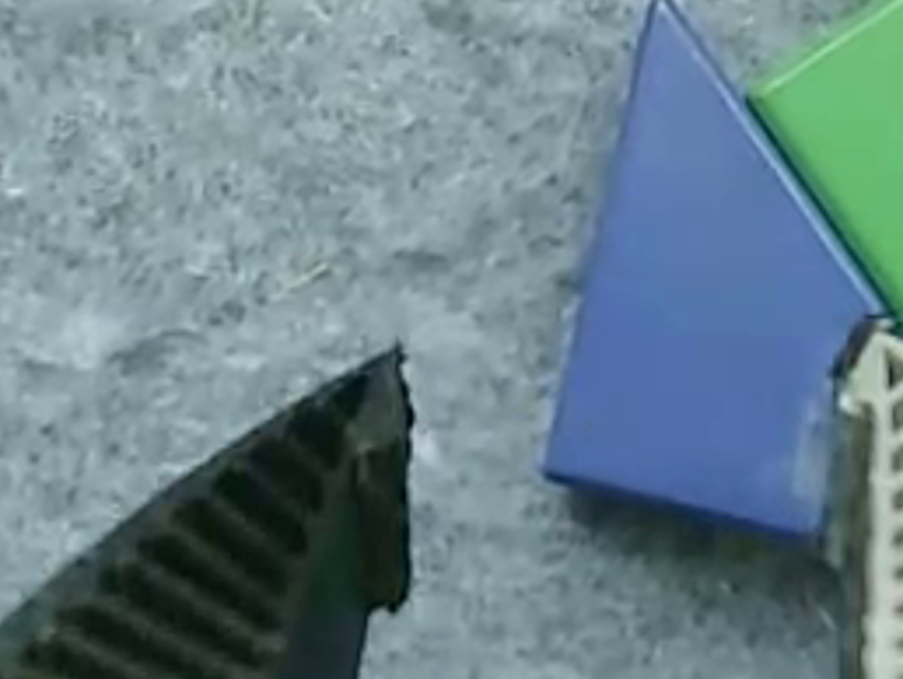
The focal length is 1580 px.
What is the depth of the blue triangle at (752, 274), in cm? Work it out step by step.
Actual span ≈ 2.6 cm
Edge pixels: (596, 236), (878, 305)
Apparent span = √((878 − 596)² + (305 − 236)²) = 290 px
Distance from the camera = focal length × actual span ÷ apparent span = 1580 × 2.6 ÷ 290 = 14.2 cm
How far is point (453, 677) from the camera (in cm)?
15.1
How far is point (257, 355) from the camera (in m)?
0.161
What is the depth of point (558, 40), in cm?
16.0
